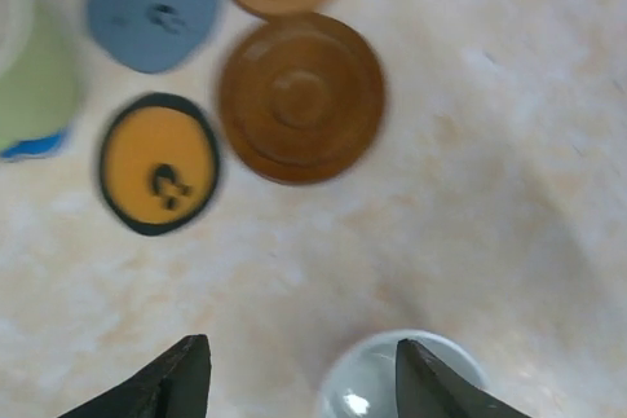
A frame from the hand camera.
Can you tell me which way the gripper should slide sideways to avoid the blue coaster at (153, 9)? right
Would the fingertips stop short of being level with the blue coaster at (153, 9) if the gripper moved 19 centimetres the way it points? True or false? true
